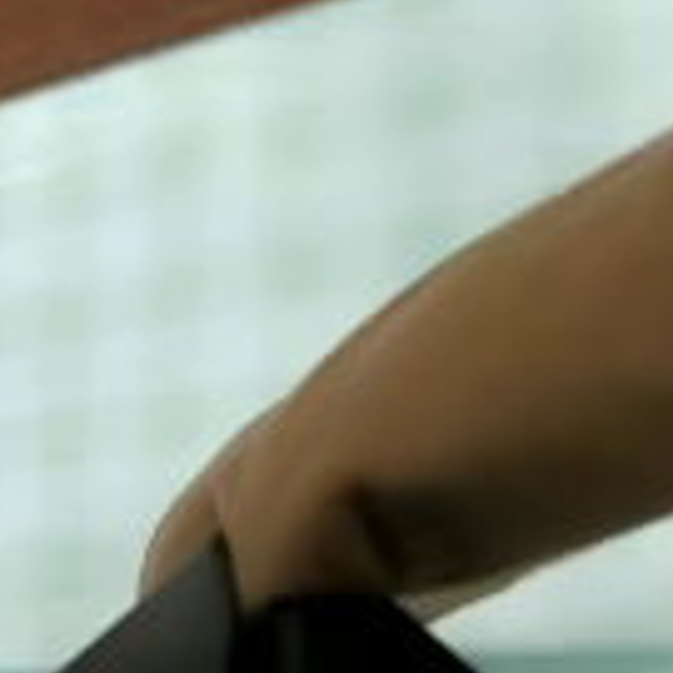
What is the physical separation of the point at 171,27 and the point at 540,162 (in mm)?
257

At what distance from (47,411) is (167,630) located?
0.584 meters

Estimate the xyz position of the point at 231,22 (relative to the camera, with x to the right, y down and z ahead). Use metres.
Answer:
(-0.063, -0.190, 0.686)

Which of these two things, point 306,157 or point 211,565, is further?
point 306,157

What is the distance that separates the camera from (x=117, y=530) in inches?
26.38

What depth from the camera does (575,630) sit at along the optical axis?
1.788 feet

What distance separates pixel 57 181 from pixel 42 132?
0.129ft

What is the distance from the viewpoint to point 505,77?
0.603 m

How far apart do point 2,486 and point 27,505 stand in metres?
0.025

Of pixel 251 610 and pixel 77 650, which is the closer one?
pixel 251 610

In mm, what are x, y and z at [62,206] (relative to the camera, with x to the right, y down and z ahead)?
(-177, -84, 727)

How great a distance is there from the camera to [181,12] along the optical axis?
2.293 ft

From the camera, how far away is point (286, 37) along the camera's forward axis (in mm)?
668

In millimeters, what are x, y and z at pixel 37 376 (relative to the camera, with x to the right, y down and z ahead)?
(-190, 25, 716)

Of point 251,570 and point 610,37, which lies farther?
point 610,37

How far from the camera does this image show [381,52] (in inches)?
25.13

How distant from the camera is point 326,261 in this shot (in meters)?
0.633

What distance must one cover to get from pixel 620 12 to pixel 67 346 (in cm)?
37.4

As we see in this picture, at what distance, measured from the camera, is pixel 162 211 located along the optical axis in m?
0.690

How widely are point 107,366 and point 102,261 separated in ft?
0.219

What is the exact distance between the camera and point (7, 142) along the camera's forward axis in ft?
2.483
